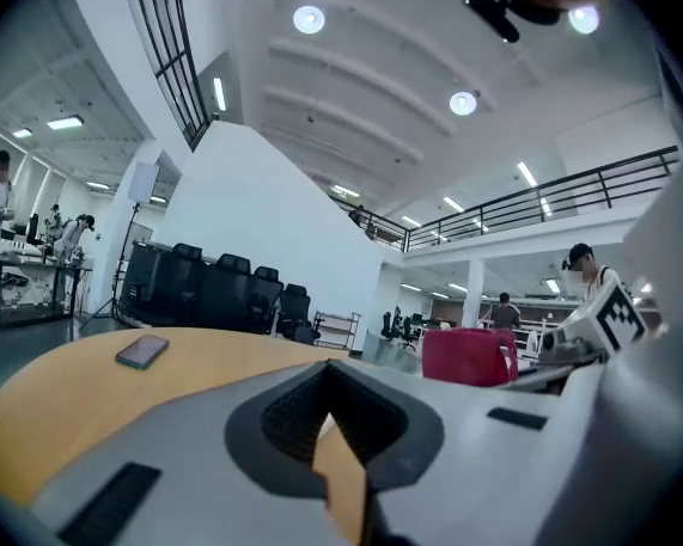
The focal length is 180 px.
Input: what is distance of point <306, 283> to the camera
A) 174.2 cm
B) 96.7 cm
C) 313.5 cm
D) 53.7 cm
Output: C
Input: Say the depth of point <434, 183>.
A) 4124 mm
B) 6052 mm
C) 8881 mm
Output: B
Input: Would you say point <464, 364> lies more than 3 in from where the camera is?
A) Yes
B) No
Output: A
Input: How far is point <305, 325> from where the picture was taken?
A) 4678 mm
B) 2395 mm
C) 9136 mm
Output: B
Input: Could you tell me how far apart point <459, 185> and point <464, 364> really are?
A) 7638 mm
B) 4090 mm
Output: A
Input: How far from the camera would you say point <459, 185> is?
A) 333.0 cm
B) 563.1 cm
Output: B
